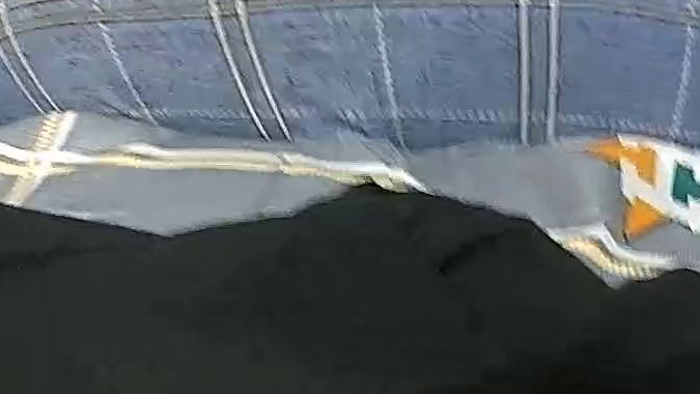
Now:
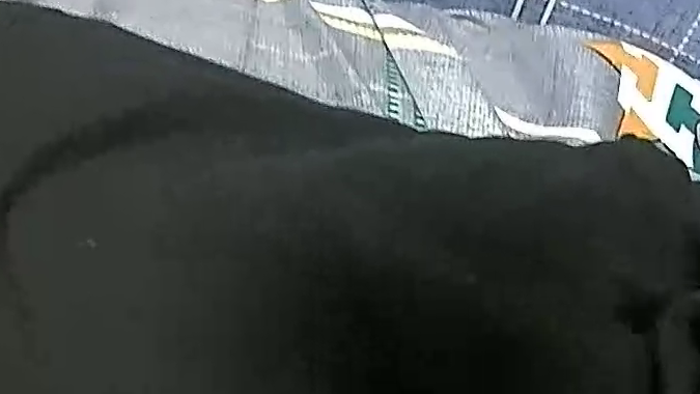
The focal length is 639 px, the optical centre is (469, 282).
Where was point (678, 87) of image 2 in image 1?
[678, 166]
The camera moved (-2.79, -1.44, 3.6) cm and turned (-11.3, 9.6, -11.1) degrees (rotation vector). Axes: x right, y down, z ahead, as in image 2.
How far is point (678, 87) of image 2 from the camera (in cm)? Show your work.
In image 1: (678, 166)
Lens distortion: too large to triangulate
Depth by eye ~ 29.3 cm
